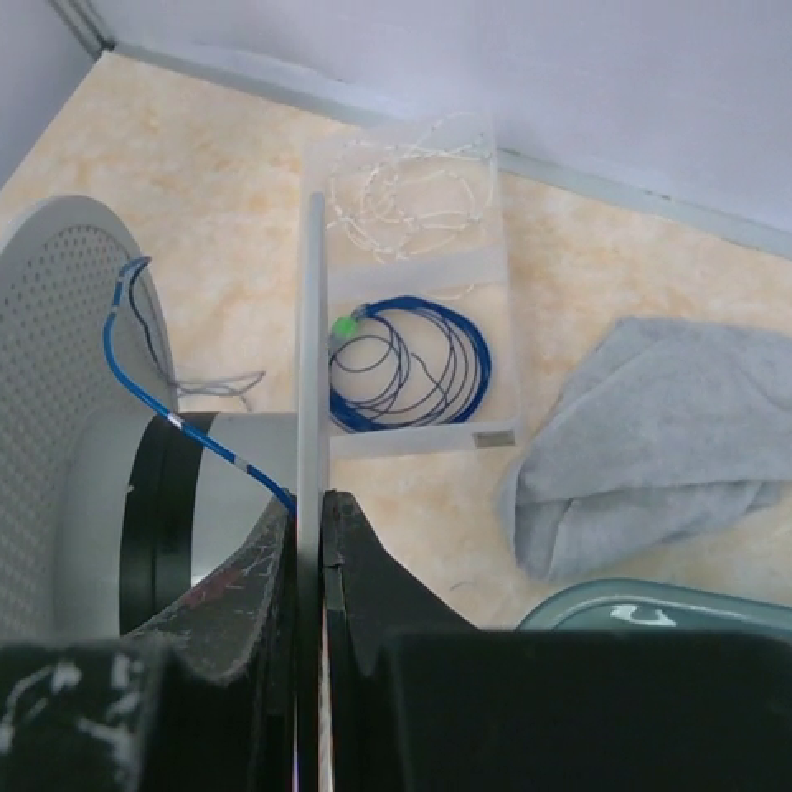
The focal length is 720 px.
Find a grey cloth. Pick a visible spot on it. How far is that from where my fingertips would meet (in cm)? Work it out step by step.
Where the fingertips would meet: at (319, 499), depth ≈ 14.9 cm
Grey cloth: at (710, 411), depth ≈ 48.8 cm
Forward = object depth - fingertip depth = 48.8 - 14.9 = 33.9 cm
Right of the fingertips ≈ 25.9 cm
Down from the fingertips ≈ -1.3 cm
Straight-line distance = √(forward² + right² + down²) = √(33.9² + 25.9² + (-1.3)²) = 42.7 cm
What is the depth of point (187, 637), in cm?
7.4
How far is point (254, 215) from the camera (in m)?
0.711
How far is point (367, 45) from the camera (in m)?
0.656
